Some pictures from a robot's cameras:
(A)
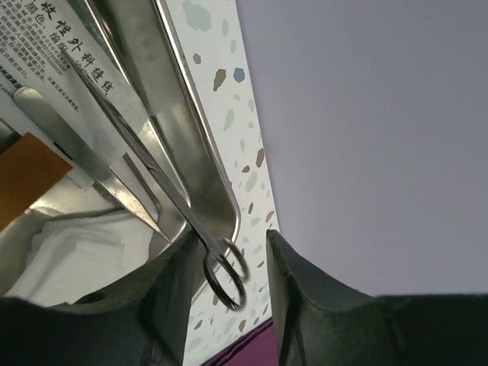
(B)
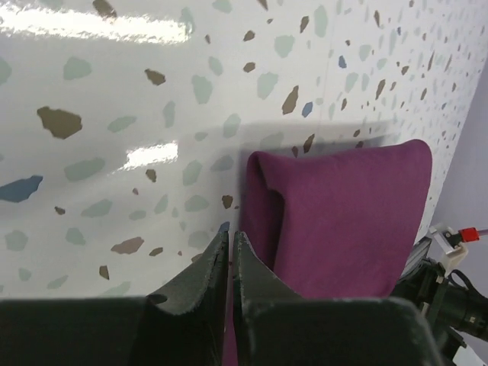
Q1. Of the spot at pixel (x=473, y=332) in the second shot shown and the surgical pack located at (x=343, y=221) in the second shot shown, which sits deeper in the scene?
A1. spot at pixel (x=473, y=332) in the second shot shown

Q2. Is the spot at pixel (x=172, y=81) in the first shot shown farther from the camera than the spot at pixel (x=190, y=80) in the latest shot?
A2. no

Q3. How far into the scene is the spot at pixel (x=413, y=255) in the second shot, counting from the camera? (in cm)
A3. 73.9

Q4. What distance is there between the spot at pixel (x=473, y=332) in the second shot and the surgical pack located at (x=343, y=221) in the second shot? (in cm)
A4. 32.6

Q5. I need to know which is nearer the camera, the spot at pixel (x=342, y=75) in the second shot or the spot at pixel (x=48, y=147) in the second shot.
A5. spot at pixel (x=48, y=147) in the second shot

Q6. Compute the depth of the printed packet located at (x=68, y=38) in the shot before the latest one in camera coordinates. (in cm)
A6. 13.0

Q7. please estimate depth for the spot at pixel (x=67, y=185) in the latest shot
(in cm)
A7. 15.9

